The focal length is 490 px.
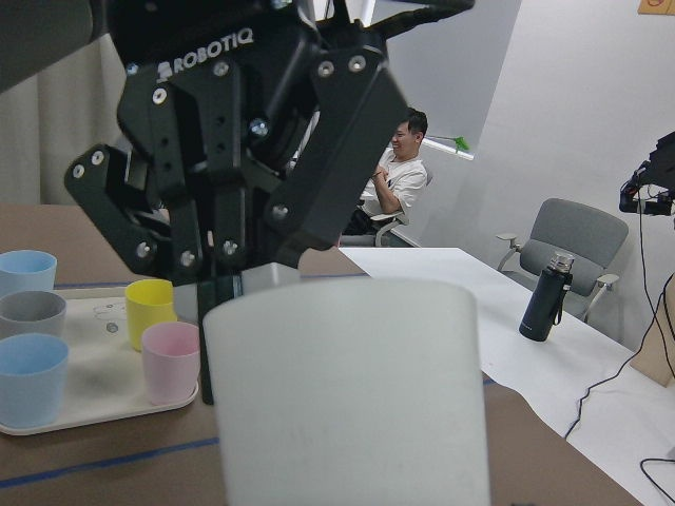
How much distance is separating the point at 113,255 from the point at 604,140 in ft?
8.202

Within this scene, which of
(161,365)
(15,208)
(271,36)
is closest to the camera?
(271,36)

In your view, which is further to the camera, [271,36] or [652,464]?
[652,464]

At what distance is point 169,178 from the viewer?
0.168 metres

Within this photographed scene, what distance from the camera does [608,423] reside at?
0.959m

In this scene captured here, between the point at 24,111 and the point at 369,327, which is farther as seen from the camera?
the point at 24,111

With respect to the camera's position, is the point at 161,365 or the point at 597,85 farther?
the point at 597,85

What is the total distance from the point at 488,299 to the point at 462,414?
135.4cm

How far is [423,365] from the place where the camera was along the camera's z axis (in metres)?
0.115

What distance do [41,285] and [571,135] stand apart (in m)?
2.736

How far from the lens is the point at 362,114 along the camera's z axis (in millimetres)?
149

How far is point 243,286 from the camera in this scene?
0.514 ft

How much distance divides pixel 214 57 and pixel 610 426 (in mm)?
1054

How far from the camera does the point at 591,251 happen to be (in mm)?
2495

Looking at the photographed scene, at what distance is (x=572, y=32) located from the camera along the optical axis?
2694 mm

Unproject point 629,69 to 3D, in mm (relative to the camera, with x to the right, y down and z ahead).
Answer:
(1456, -915, 2437)

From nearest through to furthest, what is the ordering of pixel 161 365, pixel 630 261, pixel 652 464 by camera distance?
pixel 161 365, pixel 652 464, pixel 630 261

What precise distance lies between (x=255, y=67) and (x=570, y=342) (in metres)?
1.305

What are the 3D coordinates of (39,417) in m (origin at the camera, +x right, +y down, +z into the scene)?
(-0.317, 0.177, 0.515)

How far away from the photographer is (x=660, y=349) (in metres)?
1.147

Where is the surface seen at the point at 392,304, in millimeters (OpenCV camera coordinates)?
(13, 12, 113)

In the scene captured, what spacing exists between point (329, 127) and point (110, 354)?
62.9 cm

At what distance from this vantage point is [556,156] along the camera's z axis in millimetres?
2778
